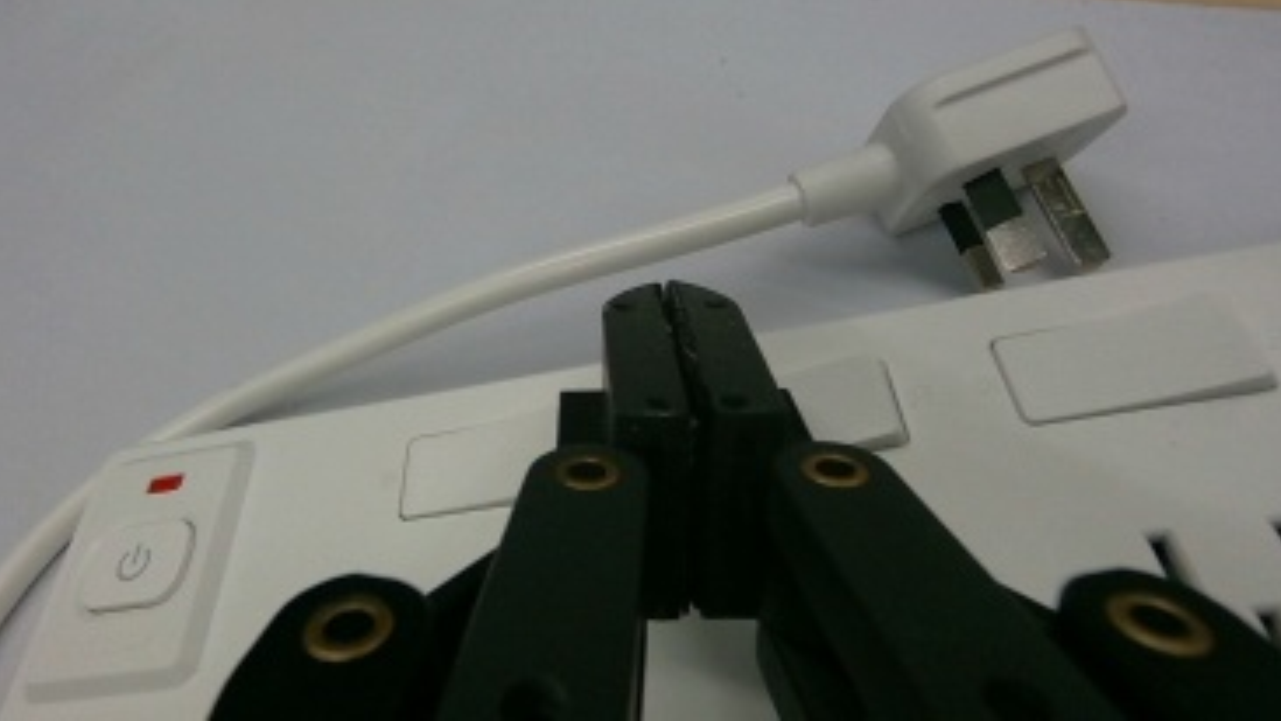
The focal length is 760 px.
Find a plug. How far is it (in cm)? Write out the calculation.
Pixel: (981, 134)
Opposite edges: (935, 77), (1005, 272)
Size in pixels = sqrt((1005 - 935)**2 + (272 - 77)**2) = 207 px
True size ~ 3.4 cm
Depth = focal length * true size / size in pixels = 760 * 3.4 / 207 = 12.5 cm
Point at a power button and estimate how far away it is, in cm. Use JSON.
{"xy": [141, 554], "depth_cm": 11.9}
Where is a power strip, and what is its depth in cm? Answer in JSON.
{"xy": [1104, 414], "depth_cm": 9.6}
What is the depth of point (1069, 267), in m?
0.134
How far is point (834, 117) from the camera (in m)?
0.178
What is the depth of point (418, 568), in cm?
10.3
